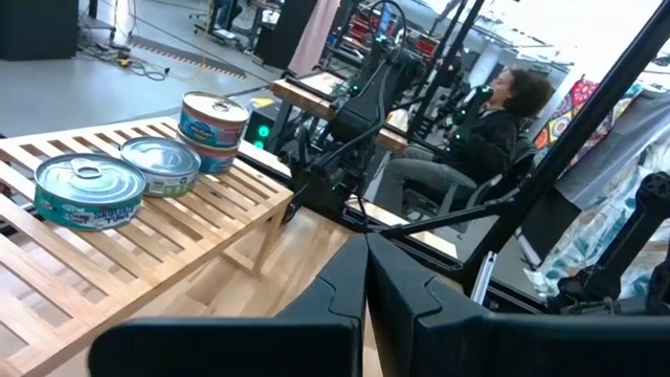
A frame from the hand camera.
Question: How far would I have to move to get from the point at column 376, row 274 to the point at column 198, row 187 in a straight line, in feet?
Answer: 1.3 feet

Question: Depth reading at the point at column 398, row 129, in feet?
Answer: 6.7 feet

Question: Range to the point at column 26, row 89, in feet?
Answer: 7.8 feet

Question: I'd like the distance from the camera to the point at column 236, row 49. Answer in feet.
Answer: 18.1 feet

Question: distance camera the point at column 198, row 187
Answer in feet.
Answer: 1.4 feet

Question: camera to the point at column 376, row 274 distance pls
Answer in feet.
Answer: 0.3 feet

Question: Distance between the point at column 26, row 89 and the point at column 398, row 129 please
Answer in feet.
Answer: 8.6 feet

